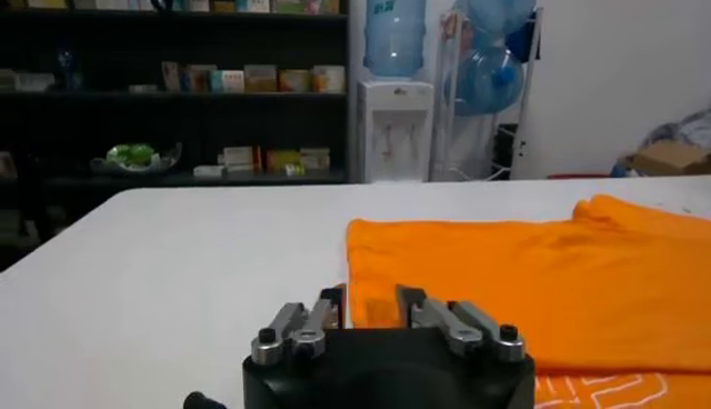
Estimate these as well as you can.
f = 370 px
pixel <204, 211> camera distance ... 0.51 meters
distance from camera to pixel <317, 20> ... 1.58 meters
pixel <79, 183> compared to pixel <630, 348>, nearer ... Pixel <630, 348>
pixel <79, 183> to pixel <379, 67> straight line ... 1.41 meters
